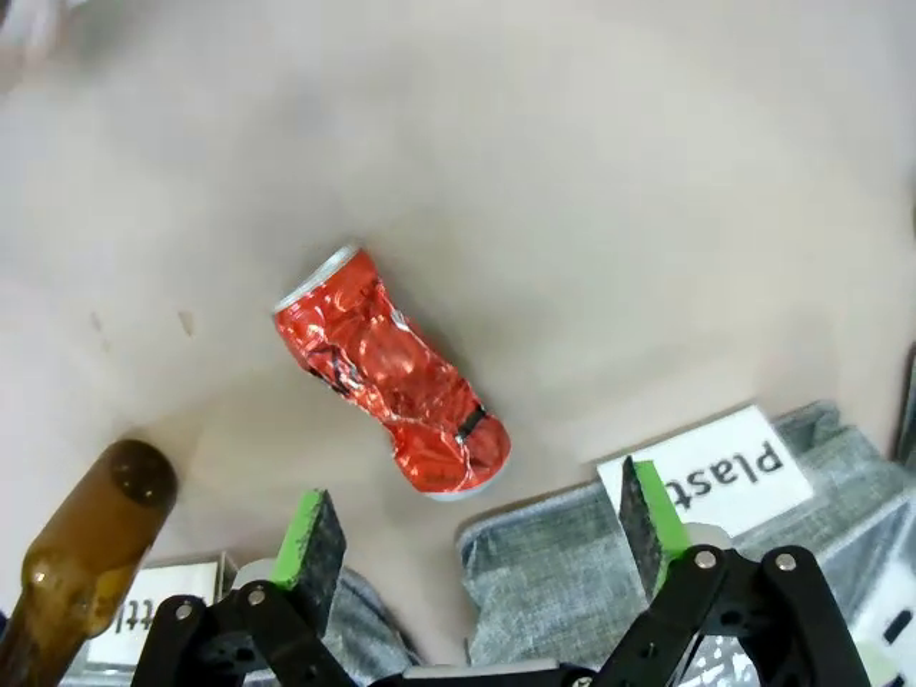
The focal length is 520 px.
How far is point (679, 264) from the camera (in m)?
0.25
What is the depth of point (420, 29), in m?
0.20
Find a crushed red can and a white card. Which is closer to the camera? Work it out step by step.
Crushed red can: pixel (341, 325), depth ≈ 20.2 cm
White card: pixel (730, 473), depth ≈ 25.8 cm
Compare the depths: 20.2 < 25.8
Answer: crushed red can
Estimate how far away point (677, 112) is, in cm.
22.5
